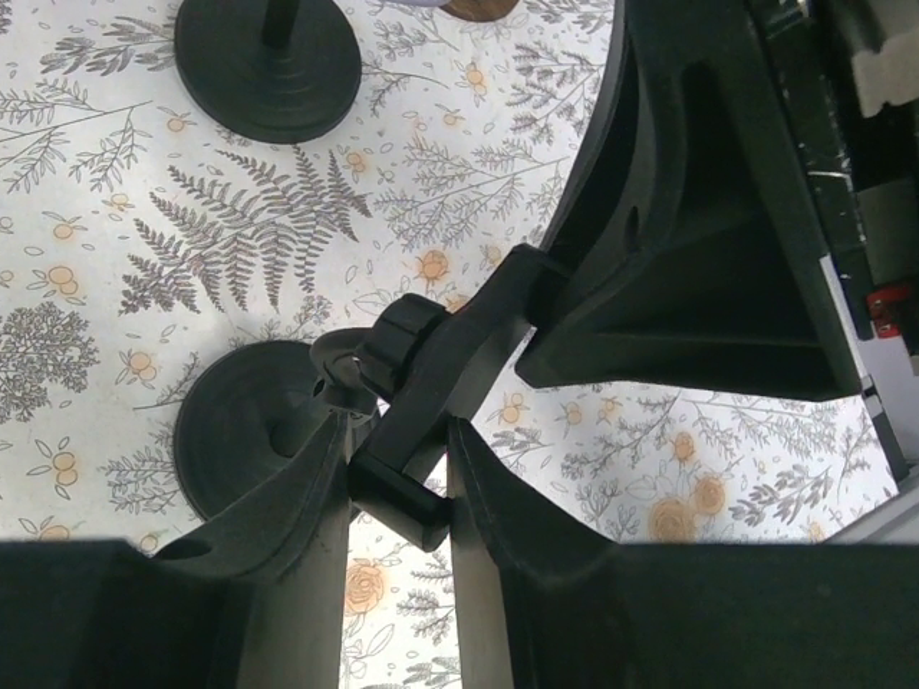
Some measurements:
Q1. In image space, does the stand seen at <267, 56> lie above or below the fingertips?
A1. The stand seen at <267, 56> appears above the fingertips in the camera image.

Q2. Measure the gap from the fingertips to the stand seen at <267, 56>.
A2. Around 0.300 meters to the stand seen at <267, 56>.

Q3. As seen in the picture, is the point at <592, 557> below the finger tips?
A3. Yes.

